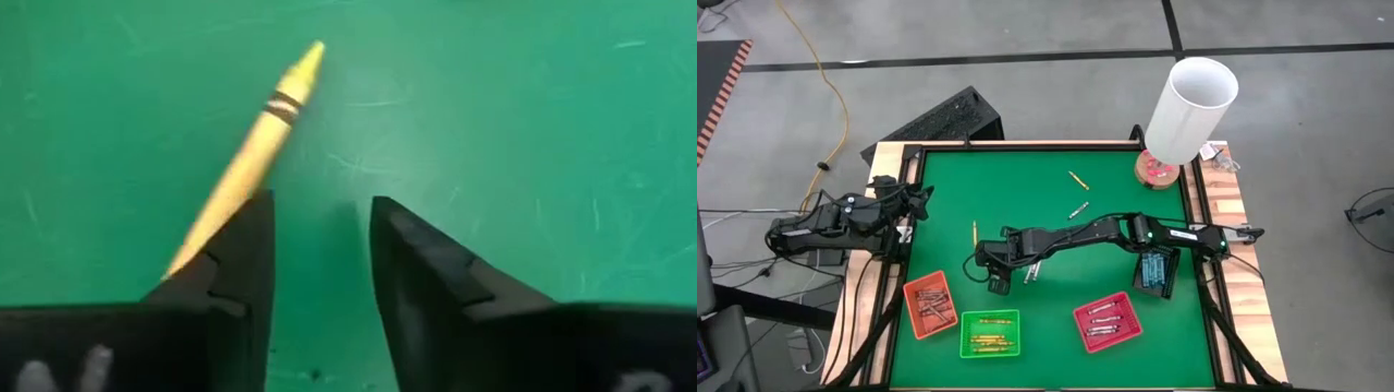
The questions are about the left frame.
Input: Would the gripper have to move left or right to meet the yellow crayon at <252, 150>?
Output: left
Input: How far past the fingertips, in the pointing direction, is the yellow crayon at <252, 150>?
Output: 0.021 metres
